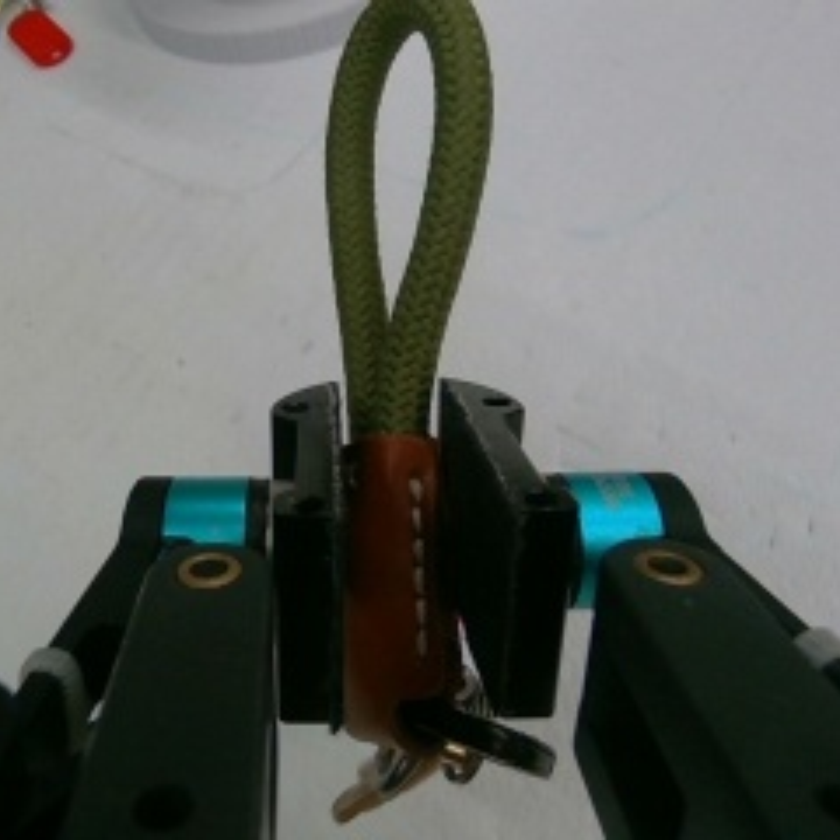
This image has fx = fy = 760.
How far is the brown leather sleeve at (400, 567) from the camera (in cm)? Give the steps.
True size ≈ 3.9 cm
Edge pixels: (400, 435), (400, 747)
Size in pixels = 747 - 435 = 312 px
Depth = focal length · true size / size in pixels = 760 · 3.9 / 312 = 9.5 cm
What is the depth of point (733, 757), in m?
0.050
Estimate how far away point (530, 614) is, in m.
0.080
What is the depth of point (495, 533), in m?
0.083
